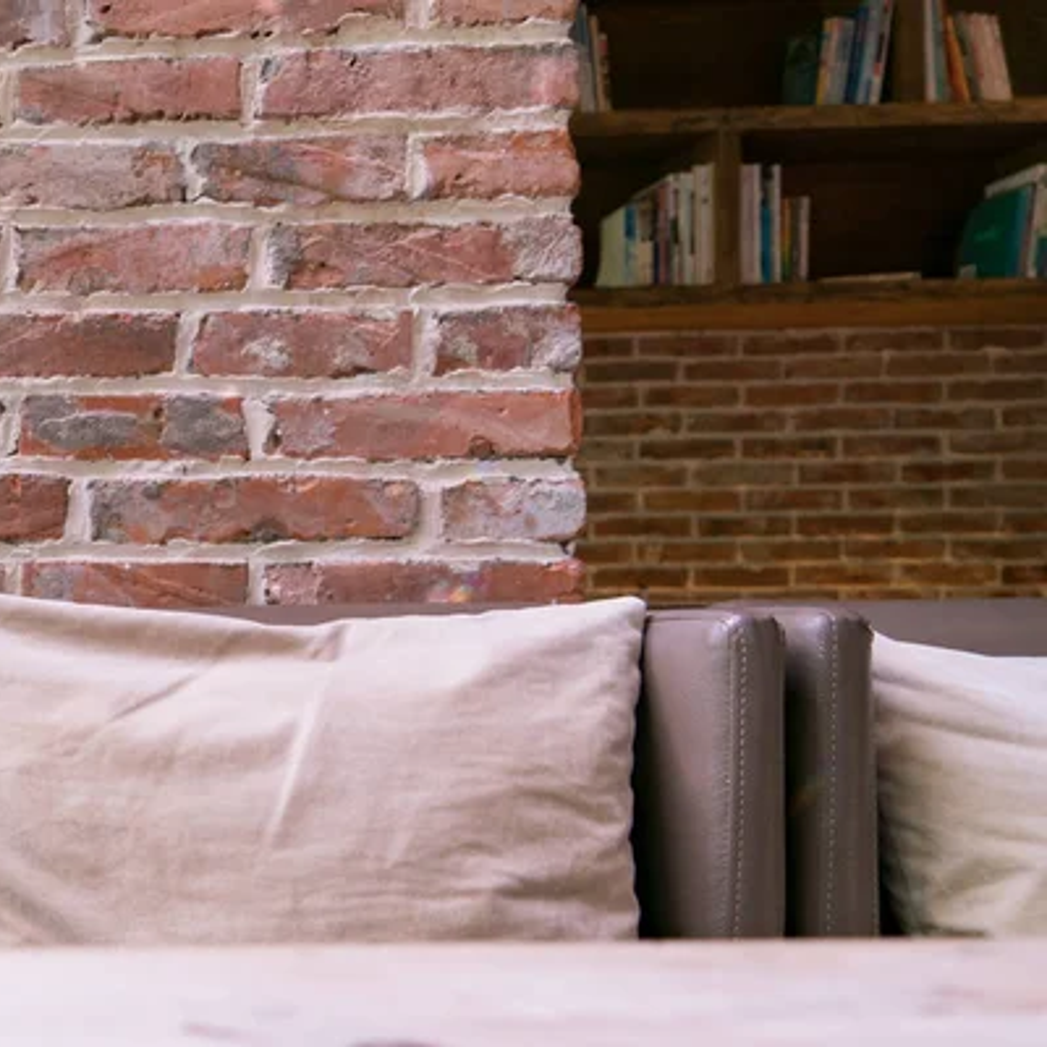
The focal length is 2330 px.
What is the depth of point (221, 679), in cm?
152.4
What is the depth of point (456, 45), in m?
1.831
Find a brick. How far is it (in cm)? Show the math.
Pixel: (252, 509)
Edge pixels: (92, 511), (417, 509)
Size in pixels = sqrt((417 - 92)^2 + (511 - 509)^2) = 325 px
Real size: about 25.5 cm
Depth = focal length * real size / size in pixels = 2330 * 25.5 / 325 = 182.8 cm
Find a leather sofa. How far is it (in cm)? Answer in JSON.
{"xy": [676, 778], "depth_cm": 152.3}
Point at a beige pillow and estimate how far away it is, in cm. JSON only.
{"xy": [255, 776], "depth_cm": 147.0}
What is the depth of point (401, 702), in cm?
149.2
